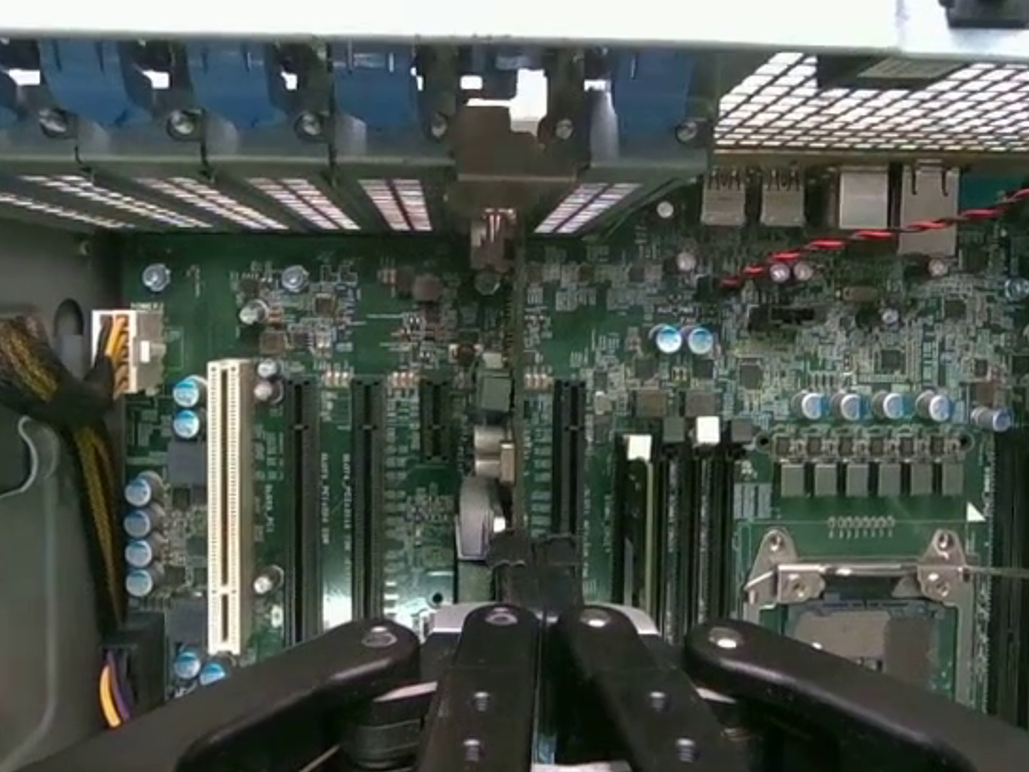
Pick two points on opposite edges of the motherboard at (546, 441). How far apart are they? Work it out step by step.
True span: about 27.4 cm
Edges: (127, 436), (993, 448)
Span in the image = sqrt((993 - 127)^2 + (448 - 436)^2) = 866 px
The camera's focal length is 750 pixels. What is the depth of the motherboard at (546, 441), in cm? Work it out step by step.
Distance from the camera = focal length * true span / span in the image = 750 * 27.4 / 866 = 23.7 cm
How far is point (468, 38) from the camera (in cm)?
8.0
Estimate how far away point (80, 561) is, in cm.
21.5
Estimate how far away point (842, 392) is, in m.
0.235
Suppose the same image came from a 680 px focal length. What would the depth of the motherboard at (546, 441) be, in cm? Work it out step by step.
Distance from the camera = focal length * true span / span in the image = 680 * 27.4 / 866 = 21.5 cm
